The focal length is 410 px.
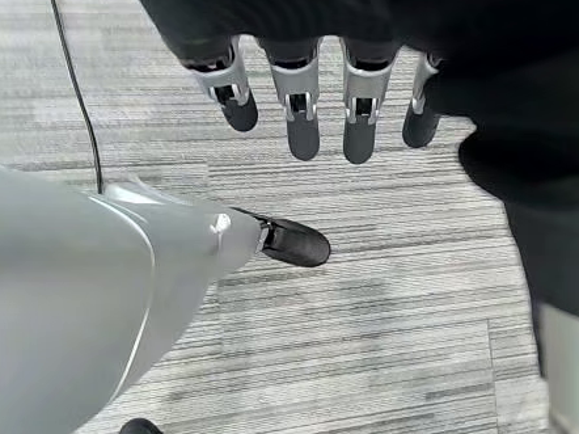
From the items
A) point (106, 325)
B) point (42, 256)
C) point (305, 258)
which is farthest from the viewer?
point (305, 258)

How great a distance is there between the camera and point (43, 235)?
126mm

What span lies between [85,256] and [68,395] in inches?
1.65

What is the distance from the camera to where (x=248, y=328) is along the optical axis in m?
0.625

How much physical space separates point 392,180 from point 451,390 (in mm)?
353

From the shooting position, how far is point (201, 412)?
24.83 inches

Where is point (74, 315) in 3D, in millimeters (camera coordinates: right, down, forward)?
(-63, 29, 131)

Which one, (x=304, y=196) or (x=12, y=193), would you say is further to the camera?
(x=304, y=196)

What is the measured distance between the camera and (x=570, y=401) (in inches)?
2.84

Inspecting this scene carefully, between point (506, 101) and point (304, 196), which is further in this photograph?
point (304, 196)

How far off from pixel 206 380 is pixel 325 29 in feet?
2.035

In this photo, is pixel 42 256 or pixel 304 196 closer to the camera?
pixel 42 256

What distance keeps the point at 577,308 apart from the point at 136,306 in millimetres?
143

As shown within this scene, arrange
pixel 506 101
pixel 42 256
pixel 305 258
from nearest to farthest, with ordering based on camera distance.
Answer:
pixel 506 101
pixel 42 256
pixel 305 258

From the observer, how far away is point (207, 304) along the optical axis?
2.032 feet

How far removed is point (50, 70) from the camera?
596mm

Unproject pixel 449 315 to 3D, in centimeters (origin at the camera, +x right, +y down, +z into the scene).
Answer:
(25.8, 15.8, 63.9)

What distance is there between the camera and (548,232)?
0.059 metres

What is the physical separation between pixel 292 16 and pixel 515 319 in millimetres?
706

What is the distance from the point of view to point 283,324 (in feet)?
2.058

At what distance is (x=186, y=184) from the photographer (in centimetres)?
61.0

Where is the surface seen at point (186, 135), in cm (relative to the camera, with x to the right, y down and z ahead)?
(-14.5, -11.7, 60.7)

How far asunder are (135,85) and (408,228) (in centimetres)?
44.7
